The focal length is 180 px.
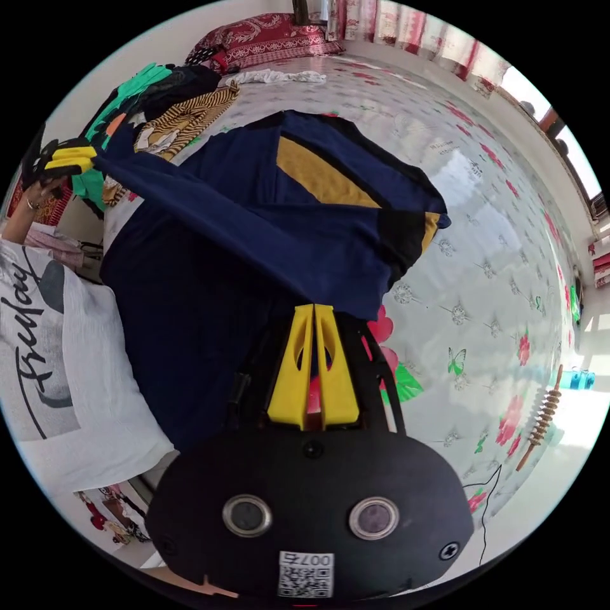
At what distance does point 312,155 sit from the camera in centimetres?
25.3

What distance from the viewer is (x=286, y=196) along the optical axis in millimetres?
245

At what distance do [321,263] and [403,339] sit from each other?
0.497 ft

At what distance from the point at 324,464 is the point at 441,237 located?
0.346 m

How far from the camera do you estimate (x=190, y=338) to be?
9.04 inches

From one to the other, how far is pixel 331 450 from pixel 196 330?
0.251m

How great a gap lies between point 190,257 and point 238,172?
177mm

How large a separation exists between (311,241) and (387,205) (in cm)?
14.3

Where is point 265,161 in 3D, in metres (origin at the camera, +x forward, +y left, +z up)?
(0.251, 0.074, 0.275)

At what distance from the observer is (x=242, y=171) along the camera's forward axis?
25.0 cm

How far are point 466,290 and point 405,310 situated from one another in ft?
0.447

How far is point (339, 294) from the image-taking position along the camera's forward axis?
0.217 m

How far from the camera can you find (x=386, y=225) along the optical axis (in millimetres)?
233

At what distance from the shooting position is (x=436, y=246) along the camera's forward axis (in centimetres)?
23.6

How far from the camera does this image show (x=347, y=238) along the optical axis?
23.6 cm

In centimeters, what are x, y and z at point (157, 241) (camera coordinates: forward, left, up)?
(24.0, 26.7, 12.8)

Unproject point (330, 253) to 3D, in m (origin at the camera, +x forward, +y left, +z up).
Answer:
(0.234, -0.033, 0.081)

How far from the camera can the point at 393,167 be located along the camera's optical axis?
0.249 metres
